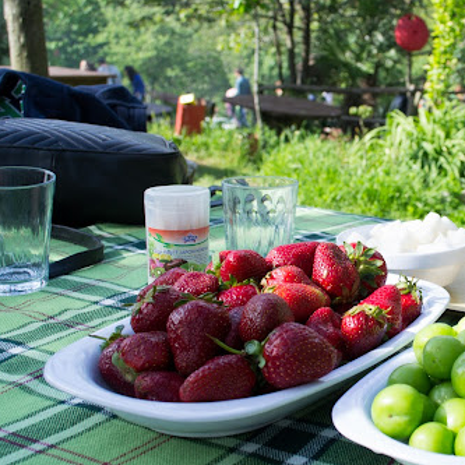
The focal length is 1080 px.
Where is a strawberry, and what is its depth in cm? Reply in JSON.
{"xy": [293, 355], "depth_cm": 64.4}
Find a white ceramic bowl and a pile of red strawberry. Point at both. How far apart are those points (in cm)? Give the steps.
White ceramic bowl: at (221, 412), depth ~ 62.6 cm
Pile of red strawberry: at (256, 323), depth ~ 66.2 cm
Offset across the image ~ 5.2 cm
Depth offset = 66.2 - 62.6 = 3.6 cm
Distance = sqrt(offset across the image**2 + depth offset**2) = sqrt(5.2**2 + 3.6**2) = 6.3 cm
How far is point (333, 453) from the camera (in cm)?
66.8
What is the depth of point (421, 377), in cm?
67.5
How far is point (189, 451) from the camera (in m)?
0.666
